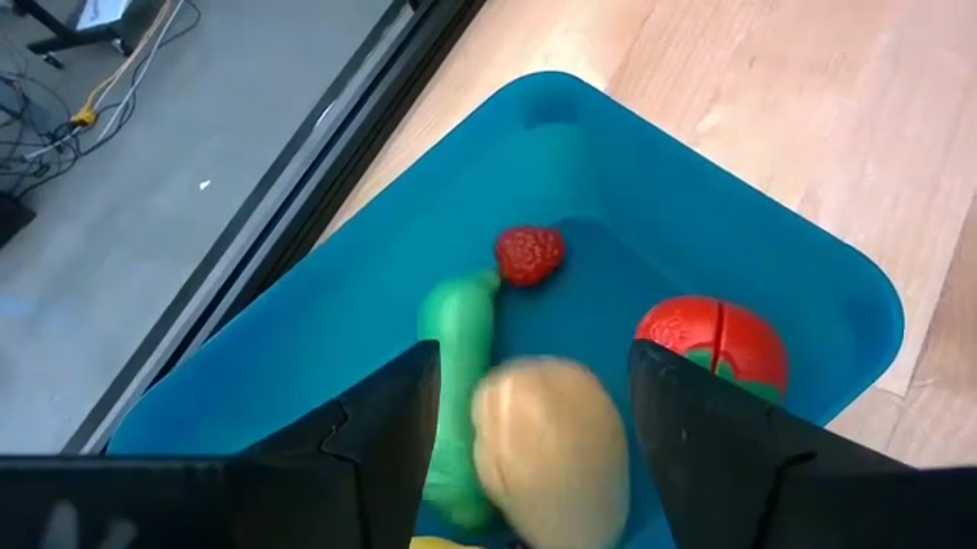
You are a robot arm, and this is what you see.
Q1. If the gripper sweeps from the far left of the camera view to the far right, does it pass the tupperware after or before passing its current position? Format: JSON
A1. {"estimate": "after"}

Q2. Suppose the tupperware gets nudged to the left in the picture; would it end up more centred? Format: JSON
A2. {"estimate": "yes"}

